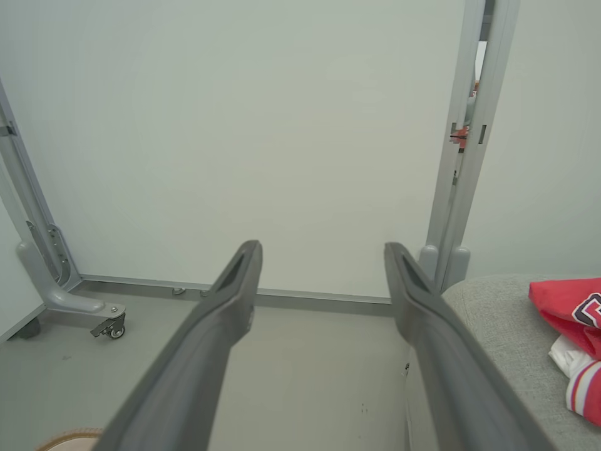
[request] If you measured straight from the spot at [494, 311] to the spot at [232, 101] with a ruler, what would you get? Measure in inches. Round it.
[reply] about 22 inches
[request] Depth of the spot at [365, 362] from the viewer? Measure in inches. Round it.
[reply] about 26 inches
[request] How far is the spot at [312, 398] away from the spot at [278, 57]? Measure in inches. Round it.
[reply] about 25 inches
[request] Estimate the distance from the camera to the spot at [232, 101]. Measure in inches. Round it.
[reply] about 23 inches
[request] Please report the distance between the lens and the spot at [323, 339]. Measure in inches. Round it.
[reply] about 29 inches
